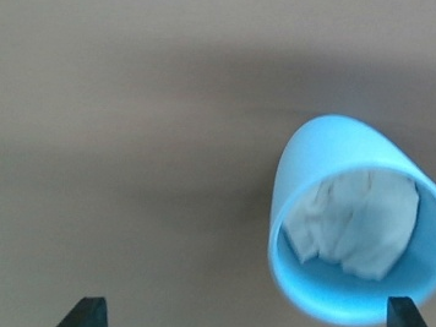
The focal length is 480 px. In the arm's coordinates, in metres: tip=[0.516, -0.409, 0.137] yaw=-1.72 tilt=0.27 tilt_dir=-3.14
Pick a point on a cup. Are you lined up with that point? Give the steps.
Cup: at (363, 221)
Going straight down, the gripper lands at: (251, 145)
Error right in the picture ≈ 0.058 m
Error up in the picture ≈ -0.017 m
Picture right, in the arm's axes = (cos(yaw), sin(yaw)) = (cos(-1.72), sin(-1.72)) = (-0.149, -0.989)
Picture up, in the arm's axes = (-sin(yaw), cos(yaw)) = (0.989, -0.149)
Move = error right × picture right + error up × picture up = 0.058 × (-0.149, -0.989) + (-0.017) × (0.989, -0.149) = (-0.025, -0.055) m
New position = tip + move = (0.516, -0.409) + (-0.025, -0.055) = (0.491, -0.464) m
Distance to move = √((-0.025)² + (-0.055)²) = 0.060 m
Lined up (within 0.02 m)? 0.060 ≥ 0.02, so no
